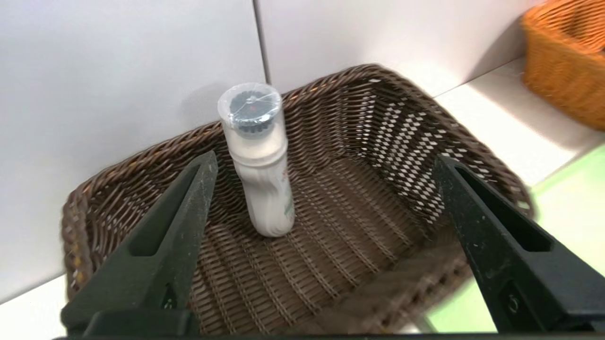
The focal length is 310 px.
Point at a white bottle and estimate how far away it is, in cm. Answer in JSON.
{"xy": [261, 170], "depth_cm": 21.2}
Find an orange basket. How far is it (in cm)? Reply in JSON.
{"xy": [562, 71], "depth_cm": 35.6}
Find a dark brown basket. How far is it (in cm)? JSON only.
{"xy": [378, 141], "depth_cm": 32.2}
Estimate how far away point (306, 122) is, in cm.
29.9
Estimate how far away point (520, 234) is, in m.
0.087
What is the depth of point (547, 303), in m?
0.066
